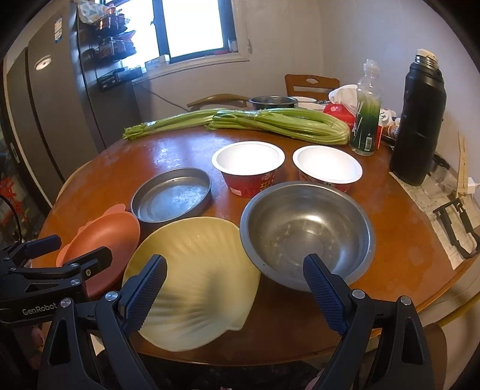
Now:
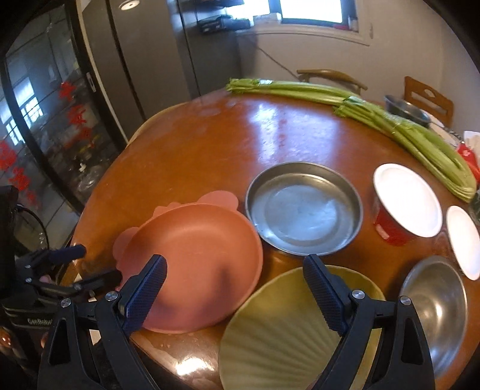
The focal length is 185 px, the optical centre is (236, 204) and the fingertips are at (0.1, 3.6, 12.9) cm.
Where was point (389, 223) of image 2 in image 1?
[234, 181]
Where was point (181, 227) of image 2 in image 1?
[95, 235]
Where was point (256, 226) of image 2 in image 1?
[140, 219]
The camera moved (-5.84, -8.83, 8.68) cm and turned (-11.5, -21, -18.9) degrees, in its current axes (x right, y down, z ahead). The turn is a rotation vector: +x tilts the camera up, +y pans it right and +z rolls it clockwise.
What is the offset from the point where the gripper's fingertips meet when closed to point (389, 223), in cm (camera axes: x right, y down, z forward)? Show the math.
Same point in image 1: (234, 181)
Lens distortion: too large to triangulate
Depth by eye ~ 14.7 cm
Right of the camera ~ 16.3 cm
Down from the camera ~ 2.0 cm
Offset = (right, down, depth) - fingertips = (16.3, 2.0, 14.7) - (0.1, 3.6, 12.9) = (16.2, -1.6, 1.8) cm
Between the fingers? no
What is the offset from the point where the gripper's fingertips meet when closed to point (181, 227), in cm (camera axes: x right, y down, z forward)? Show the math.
Same point in image 1: (95, 235)
Lens distortion: large, but it has little effect on this depth
With the camera's turn undone = (95, 235) rotated by (11.5, 21, 18.9) degrees = (184, 166)
Disparity in y = 166 - 227 = -61 px
Pixels from centre = 166 - 204 = -38 px
Depth = (focal length * move down - pixels from centre * move ahead) / disparity = (185 * (-8.83) - (-38) * 8.68) / (-61) = (-1633.55 - (-329.84)) / (-61) = -1303.71 / (-61) = 21.4 cm
Right of the camera ~ -6.6 cm
Down from the camera ~ 2.7 cm
Offset = (right, down, depth) - fingertips = (-6.6, 2.7, 21.4) - (0.1, 3.6, 12.9) = (-6.7, -0.9, 8.5) cm
Between the fingers? no
